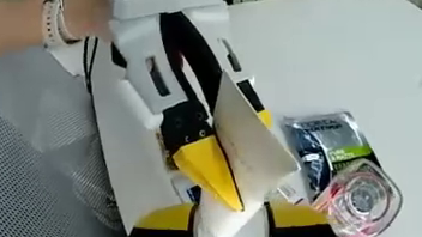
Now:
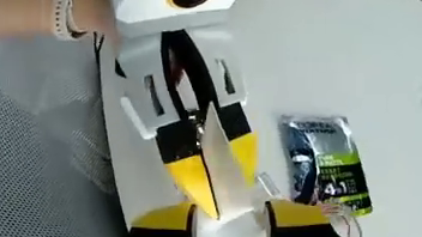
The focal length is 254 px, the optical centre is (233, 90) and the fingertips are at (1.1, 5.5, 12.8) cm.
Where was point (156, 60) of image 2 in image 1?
[156, 40]
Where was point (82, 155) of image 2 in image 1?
[83, 191]
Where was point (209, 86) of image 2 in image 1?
[213, 66]
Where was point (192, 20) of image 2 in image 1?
out of view
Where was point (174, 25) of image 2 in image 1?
[172, 5]
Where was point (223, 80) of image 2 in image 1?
[227, 60]
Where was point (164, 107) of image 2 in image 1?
[169, 87]
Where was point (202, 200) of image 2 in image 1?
[218, 185]
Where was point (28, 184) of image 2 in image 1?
[25, 213]
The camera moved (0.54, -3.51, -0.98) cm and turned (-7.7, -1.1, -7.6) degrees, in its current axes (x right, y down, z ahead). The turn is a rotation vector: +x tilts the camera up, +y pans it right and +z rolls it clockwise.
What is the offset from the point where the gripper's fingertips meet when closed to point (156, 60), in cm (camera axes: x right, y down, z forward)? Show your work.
Same point in image 1: (156, 40)
Lens distortion: small
With the camera's turn undone = (156, 40) rotated by (7.7, 1.1, 7.6) degrees = (168, -6)
Shift in y = -6 - 60 = -66 px
Pixels from centre = -6 - 90 = -96 px
Depth = (focal length * move down - pixels from centre * move ahead) / shift = (254 * (-3.51) - (-96) * (-0.98)) / (-66) = (-891.54 - 94.08) / (-66) = -985.62 / (-66) = 14.9 cm
Right of the camera ~ -4.7 cm
Down from the camera ~ -1.8 cm
From the fingertips = (right, down, depth) - fingertips = (-4.7, -1.8, 14.9) - (1.1, 5.5, 12.8) = (-5.8, -7.3, 2.1) cm
Between the fingers? no
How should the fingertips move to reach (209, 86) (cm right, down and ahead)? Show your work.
Same point in image 1: (213, 66)
Lens distortion: small
With the camera's turn undone = (213, 66) rotated by (7.7, 1.1, 7.6) degrees = (223, 29)
Shift in y = 29 - 86 = -57 px
Pixels from centre = 29 - 90 = -61 px
Depth = (focal length * move down - pixels from centre * move ahead) / shift = (254 * (-3.51) - (-61) * (-0.98)) / (-57) = (-891.54 - 59.78) / (-57) = -951.32 / (-57) = 16.7 cm
Right of the camera = (x - centre x) * depth / focal length = (209 - 233) * 16.7 / 254 = -1.6 cm
Down from the camera = (y - centre y) * depth / focal length = (86 - 90) * 16.7 / 254 = -0.3 cm
From the fingertips = (right, down, depth) - fingertips = (-1.6, -0.3, 16.7) - (1.1, 5.5, 12.8) = (-2.7, -5.8, 3.9) cm
Between the fingers? no
